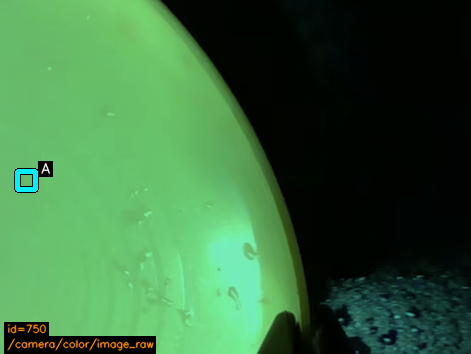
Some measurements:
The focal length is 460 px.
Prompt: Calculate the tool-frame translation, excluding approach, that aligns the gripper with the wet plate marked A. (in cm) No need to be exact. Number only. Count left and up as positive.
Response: 8, 2

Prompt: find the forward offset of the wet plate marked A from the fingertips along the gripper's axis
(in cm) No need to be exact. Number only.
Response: 5

